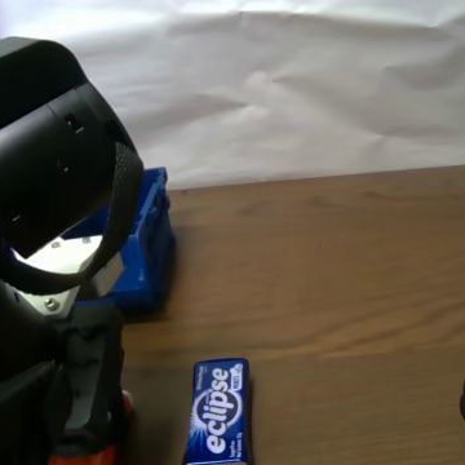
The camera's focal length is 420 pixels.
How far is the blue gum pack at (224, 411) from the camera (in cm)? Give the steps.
Actual size ≈ 3.6 cm
Edge pixels: (191, 411), (249, 411)
Apparent size = 249 − 191 = 58 px
Depth = focal length × actual size ÷ apparent size = 420 × 3.6 ÷ 58 = 26.1 cm
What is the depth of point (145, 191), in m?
0.466
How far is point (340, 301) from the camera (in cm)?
37.8
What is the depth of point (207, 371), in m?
0.288
